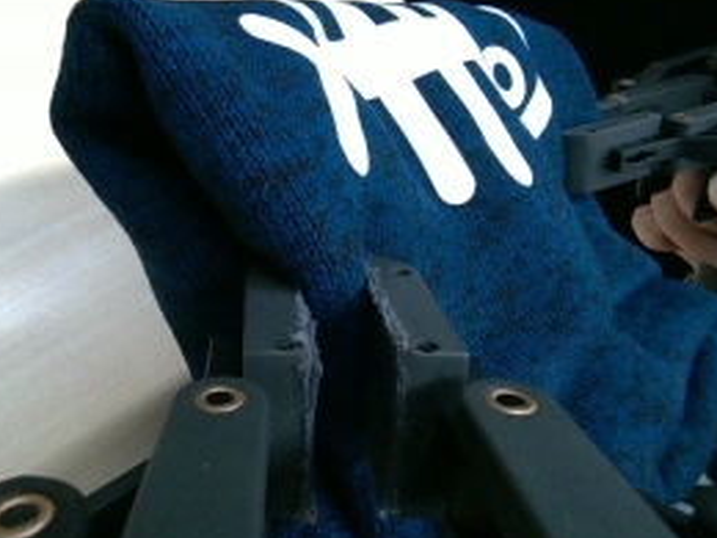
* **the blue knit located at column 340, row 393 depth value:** 9.5cm.
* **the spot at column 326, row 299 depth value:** 9.2cm.
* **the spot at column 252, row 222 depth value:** 8.8cm.
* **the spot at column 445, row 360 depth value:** 7.5cm.
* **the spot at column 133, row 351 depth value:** 20.9cm.
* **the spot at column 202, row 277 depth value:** 9.7cm.
